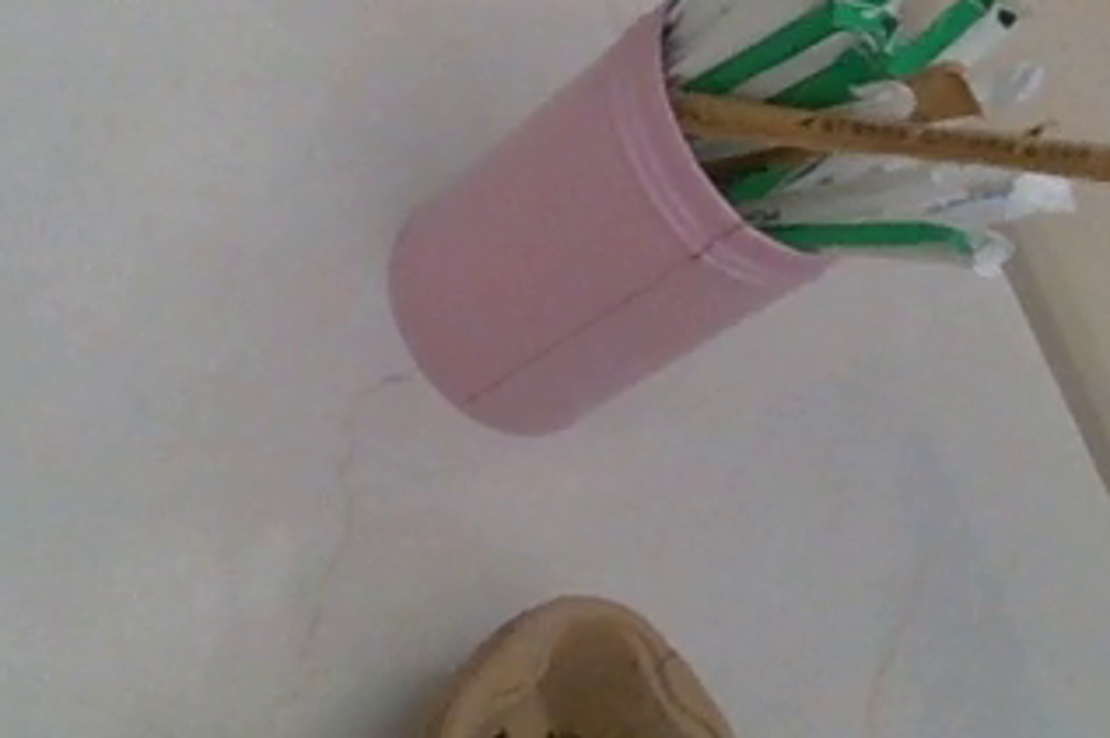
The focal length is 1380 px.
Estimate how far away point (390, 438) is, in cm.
49.3
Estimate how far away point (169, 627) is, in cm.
41.4
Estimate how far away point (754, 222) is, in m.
0.418
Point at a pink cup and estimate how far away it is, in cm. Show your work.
Position in the image: (586, 253)
Opposite edges: (506, 139), (660, 368)
Size in pixels = √((660 - 506)² + (368 - 139)²) = 276 px
Physical size ≈ 9.6 cm
Distance = focal length · physical size / size in pixels = 1380 · 9.6 / 276 = 48.0 cm
